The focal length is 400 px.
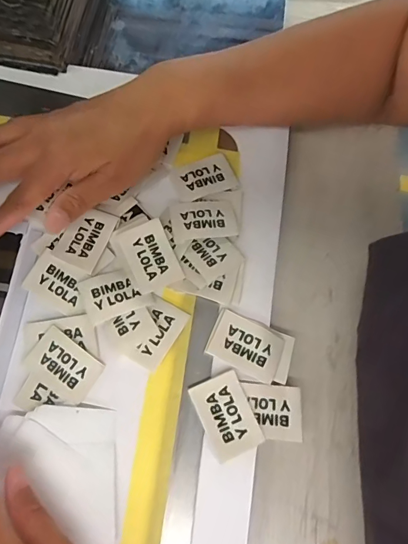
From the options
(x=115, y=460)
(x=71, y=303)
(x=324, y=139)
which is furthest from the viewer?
(x=324, y=139)

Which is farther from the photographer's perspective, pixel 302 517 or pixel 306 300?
pixel 306 300

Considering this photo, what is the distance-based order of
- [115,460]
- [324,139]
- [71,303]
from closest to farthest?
[115,460] → [71,303] → [324,139]

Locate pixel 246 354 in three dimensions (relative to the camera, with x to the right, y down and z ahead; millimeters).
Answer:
(27, 57, 283)

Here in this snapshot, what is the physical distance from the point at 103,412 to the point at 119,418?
0.011 meters

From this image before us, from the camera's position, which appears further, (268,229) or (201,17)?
(201,17)

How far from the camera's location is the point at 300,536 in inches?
10.80

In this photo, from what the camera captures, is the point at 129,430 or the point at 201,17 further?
the point at 201,17

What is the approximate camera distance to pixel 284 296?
1.057 feet

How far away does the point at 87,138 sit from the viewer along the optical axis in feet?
0.866

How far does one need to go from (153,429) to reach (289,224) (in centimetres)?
19.8

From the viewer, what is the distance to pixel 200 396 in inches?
10.56

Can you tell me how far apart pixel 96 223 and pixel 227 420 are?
16.7 centimetres

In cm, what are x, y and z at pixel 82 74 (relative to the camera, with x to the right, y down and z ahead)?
(-11.3, -18.1, 35.4)

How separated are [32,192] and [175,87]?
0.129 metres

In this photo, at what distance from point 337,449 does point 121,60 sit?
36.7cm

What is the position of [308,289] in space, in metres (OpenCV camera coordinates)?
(0.080, 0.014, 0.331)

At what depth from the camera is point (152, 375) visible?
0.274m

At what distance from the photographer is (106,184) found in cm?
27.2

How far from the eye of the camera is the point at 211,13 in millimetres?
389

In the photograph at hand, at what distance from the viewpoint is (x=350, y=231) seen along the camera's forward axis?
1.180 ft

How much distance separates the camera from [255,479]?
287mm

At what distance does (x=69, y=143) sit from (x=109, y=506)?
0.774 ft
